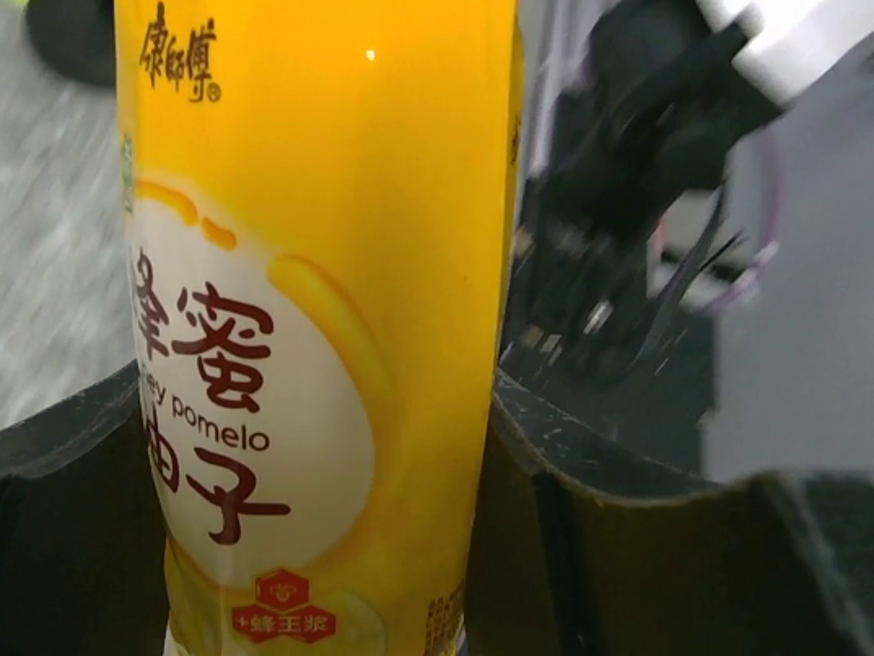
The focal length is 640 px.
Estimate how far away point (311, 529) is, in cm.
7.7
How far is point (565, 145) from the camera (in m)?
0.424
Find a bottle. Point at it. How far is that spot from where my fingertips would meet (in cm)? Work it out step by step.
Where the fingertips would meet: pixel (325, 345), depth ~ 14.9 cm
Bottle: pixel (323, 46), depth ~ 5.6 cm
Ahead = object depth - fingertip depth = 5.6 - 14.9 = -9.3 cm
Right of the fingertips ~ 0.3 cm
Down from the fingertips ~ -3.7 cm
Distance = sqrt(ahead**2 + right**2 + down**2) = sqrt((-9.3)**2 + 0.3**2 + (-3.7)**2) = 10.0 cm
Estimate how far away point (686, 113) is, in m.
0.283
